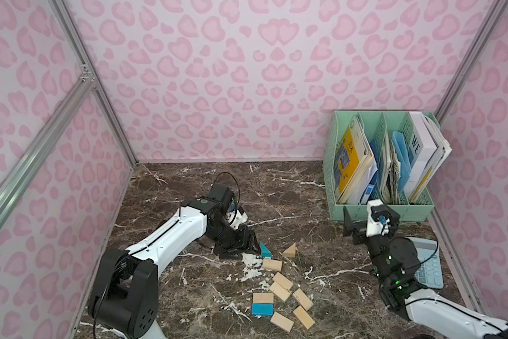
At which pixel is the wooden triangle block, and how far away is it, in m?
(290, 253), 0.955 m
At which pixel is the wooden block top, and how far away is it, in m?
(268, 264), 0.934 m
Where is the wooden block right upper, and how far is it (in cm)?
(300, 296), 86.9 cm
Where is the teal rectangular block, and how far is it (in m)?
(257, 309), 0.845 m
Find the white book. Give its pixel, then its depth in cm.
(436, 149), 89.8 cm
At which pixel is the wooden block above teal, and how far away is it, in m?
(258, 298), 0.865 m
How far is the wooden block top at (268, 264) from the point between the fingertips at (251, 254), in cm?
11.2
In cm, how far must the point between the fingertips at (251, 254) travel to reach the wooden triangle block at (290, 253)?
16.2
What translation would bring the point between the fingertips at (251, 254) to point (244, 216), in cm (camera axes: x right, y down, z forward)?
-2.1, -10.7, 1.0
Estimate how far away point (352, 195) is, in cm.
101.1
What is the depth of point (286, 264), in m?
0.943
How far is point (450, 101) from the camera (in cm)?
102.8
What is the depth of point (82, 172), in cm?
95.1
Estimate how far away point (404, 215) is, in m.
1.019
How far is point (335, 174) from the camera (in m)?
1.130
